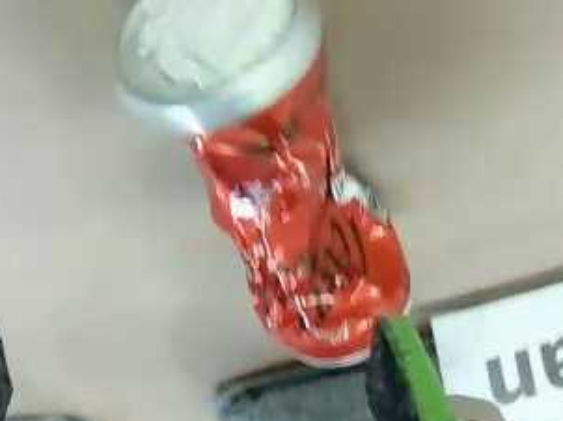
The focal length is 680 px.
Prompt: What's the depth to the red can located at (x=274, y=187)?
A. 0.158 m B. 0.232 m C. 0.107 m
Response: A

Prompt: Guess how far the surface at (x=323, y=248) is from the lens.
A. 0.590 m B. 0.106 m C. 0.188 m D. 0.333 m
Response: C

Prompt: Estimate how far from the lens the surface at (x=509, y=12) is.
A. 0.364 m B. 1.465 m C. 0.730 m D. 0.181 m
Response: D

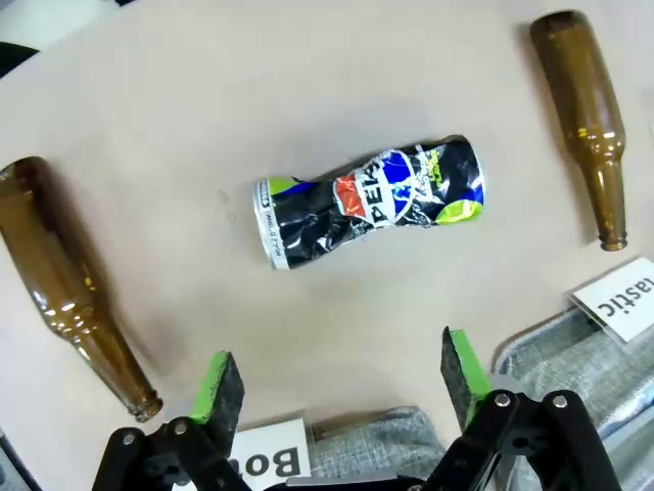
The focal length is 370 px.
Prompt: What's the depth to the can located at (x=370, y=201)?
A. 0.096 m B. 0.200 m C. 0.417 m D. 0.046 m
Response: B

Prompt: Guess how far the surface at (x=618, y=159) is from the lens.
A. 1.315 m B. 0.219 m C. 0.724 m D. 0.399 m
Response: B

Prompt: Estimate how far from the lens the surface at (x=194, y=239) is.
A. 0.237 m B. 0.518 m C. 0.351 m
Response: A

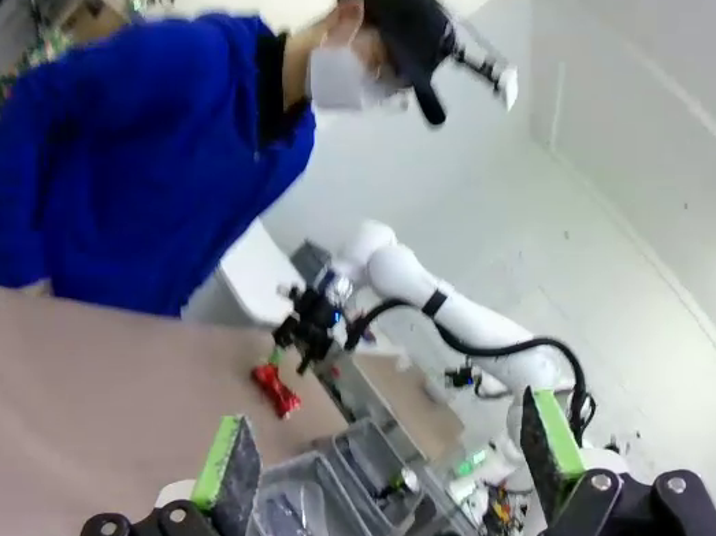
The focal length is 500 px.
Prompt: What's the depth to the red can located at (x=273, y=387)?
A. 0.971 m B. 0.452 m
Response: A

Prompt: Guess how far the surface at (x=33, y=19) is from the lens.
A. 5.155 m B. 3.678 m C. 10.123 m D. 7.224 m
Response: B

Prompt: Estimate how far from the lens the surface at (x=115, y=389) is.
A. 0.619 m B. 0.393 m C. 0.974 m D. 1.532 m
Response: A

